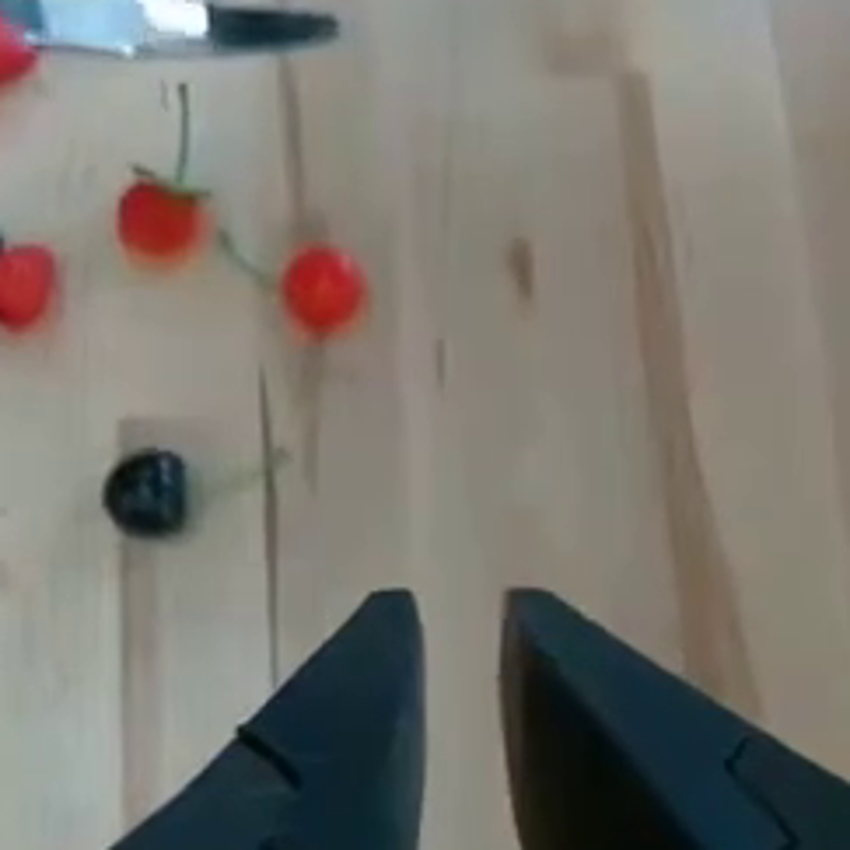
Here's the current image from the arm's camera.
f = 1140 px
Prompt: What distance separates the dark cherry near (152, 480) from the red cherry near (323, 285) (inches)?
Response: 3.0in

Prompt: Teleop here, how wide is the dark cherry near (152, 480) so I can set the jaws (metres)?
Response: 0.025m

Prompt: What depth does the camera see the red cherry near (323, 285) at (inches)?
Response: 13.3in

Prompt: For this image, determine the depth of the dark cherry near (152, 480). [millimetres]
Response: 324mm

